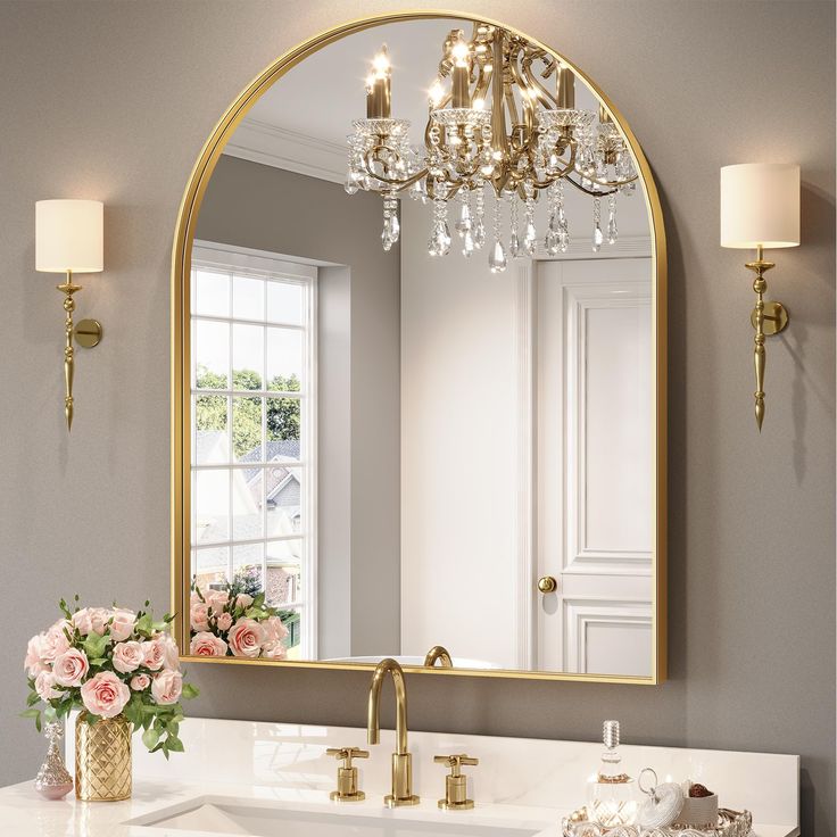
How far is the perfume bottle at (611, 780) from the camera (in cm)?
216.6
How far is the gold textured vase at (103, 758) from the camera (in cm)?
241.0
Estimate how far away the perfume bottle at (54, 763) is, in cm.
243.8
